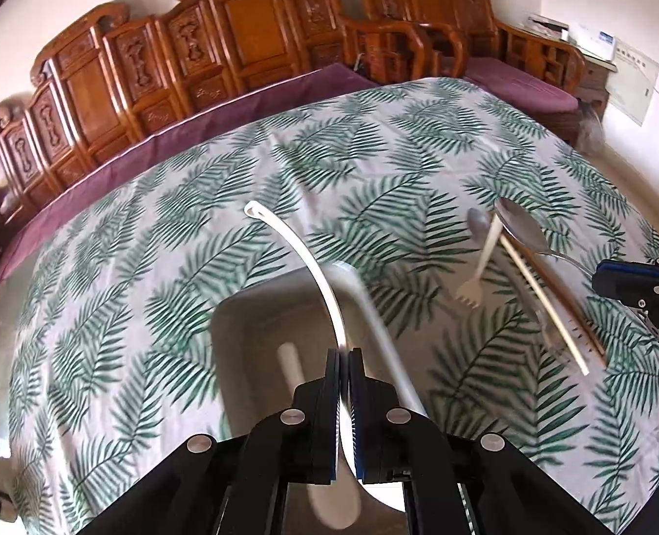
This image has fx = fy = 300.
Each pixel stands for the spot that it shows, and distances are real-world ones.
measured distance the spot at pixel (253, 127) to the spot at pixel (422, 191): 35.5 centimeters
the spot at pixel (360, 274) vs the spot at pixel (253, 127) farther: the spot at pixel (253, 127)
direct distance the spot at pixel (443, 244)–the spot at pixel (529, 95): 89.3 centimeters
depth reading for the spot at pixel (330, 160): 41.0 centimeters
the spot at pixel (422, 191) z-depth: 34.8 centimeters
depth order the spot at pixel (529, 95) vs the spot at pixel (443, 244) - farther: the spot at pixel (529, 95)
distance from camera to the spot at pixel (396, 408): 8.0 centimeters
